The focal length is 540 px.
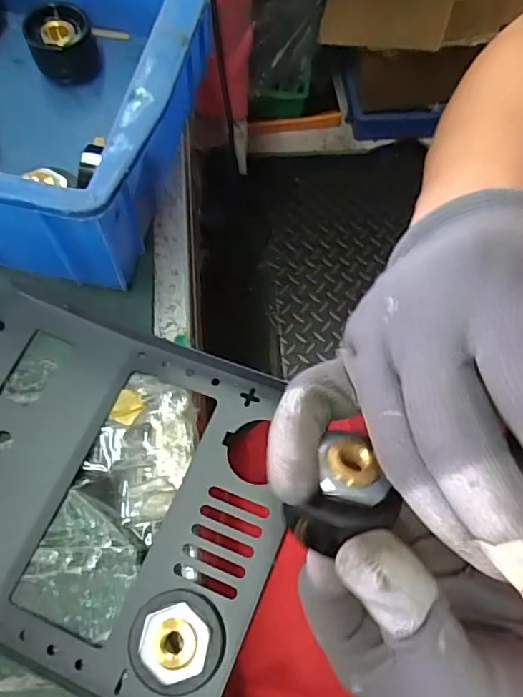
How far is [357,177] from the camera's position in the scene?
127.5 cm

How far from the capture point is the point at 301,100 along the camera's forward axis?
1.198 meters

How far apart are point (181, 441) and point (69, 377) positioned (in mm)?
67

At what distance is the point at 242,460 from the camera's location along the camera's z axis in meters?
0.249

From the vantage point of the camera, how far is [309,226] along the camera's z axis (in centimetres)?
128.1

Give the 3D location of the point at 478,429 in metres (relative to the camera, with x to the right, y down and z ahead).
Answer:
(0.056, 0.021, 0.138)

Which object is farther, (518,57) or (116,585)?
(518,57)

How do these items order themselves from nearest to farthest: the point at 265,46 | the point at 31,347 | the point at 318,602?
the point at 318,602, the point at 31,347, the point at 265,46

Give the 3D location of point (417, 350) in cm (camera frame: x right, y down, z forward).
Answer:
(4.3, 0.1, 15.0)

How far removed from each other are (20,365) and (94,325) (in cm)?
4.2

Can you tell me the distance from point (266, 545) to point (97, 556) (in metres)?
0.078

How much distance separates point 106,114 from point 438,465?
0.300 meters

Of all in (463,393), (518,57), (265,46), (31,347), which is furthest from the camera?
(265,46)

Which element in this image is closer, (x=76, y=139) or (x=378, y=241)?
(x=76, y=139)

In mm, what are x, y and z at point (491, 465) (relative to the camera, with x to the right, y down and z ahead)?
(58, 30, 135)

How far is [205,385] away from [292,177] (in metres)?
1.063

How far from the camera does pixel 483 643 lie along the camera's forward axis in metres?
0.169

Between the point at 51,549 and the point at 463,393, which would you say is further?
the point at 51,549

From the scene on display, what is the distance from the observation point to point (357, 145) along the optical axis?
1216 millimetres

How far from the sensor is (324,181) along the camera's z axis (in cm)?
126.9

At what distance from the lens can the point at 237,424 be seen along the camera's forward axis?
10.07 inches

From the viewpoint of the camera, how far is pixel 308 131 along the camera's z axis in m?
1.211

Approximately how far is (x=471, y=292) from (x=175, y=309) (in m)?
0.183
